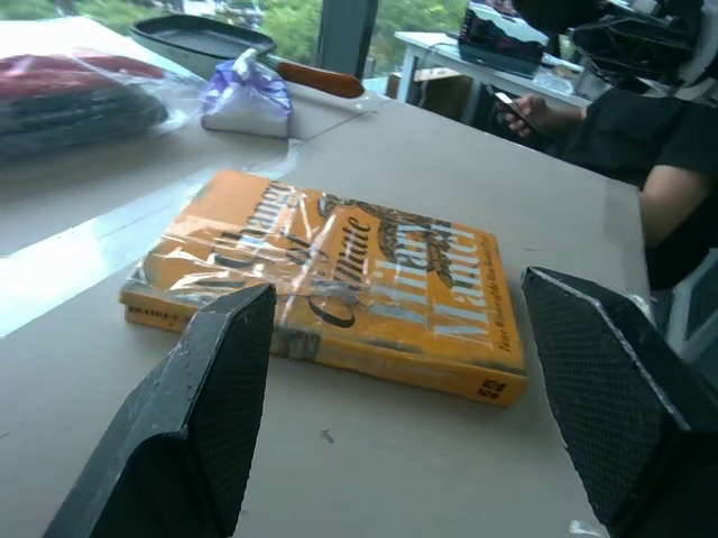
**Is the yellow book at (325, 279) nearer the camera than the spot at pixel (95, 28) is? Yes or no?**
yes

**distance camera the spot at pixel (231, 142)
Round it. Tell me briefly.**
Depth: 46 cm.

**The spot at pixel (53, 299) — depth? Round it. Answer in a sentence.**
Its depth is about 24 cm.

